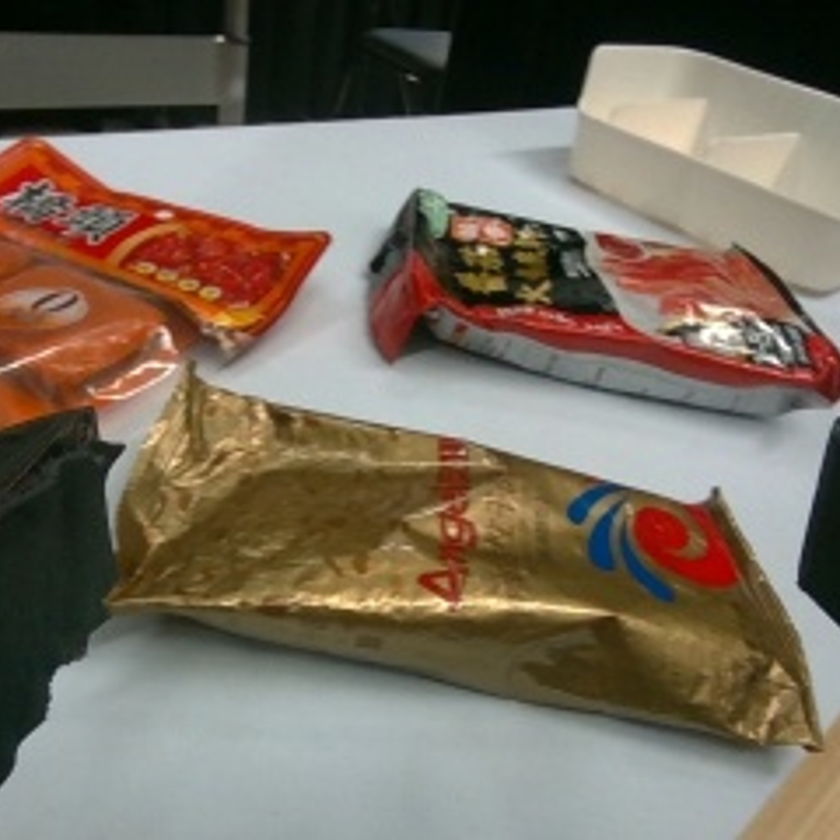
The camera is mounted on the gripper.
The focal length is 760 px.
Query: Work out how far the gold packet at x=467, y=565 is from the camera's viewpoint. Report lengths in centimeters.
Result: 19.9cm, roughly.
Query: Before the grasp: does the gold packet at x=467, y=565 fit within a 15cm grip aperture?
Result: Yes.
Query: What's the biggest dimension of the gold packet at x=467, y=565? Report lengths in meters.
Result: Estimated 0.194m.
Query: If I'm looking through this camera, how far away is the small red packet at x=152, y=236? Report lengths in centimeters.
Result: I'd estimate 35.9cm.
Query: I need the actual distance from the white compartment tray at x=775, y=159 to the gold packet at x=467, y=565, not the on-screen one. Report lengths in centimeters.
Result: About 49.7cm.
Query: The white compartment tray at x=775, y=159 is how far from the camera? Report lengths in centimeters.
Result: That's 55.2cm.
